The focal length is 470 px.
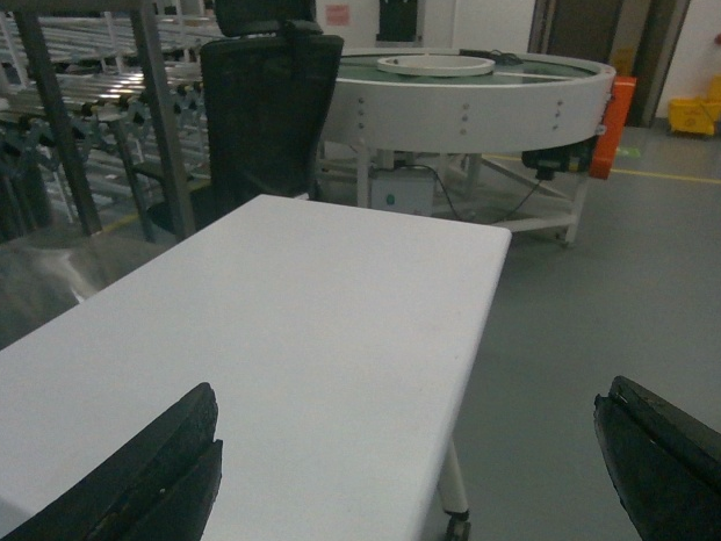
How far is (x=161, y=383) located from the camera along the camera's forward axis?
47.3cm

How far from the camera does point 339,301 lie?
61.3 cm

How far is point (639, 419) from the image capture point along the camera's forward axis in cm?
8.7

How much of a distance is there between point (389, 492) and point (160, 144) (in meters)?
1.053

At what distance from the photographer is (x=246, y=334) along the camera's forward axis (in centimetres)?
54.8

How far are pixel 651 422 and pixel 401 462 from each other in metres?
0.327

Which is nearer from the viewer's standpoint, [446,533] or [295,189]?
[446,533]

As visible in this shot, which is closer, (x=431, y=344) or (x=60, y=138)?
(x=431, y=344)

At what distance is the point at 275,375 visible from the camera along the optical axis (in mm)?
483

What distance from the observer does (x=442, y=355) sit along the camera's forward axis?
0.510 meters

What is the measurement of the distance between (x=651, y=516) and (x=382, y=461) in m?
0.321

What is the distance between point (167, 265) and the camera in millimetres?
710

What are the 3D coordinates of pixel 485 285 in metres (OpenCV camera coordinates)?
(0.174, 0.020, 0.647)

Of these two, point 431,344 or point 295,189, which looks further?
point 295,189

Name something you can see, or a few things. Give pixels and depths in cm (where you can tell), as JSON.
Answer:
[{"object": "steel shelf", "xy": [95, 99]}, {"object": "white table", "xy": [315, 317], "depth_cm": 58.0}]

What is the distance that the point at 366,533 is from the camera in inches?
12.88

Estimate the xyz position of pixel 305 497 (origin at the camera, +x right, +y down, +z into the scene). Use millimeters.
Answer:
(-42, 174, 353)

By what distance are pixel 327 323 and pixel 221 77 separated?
2.880 ft
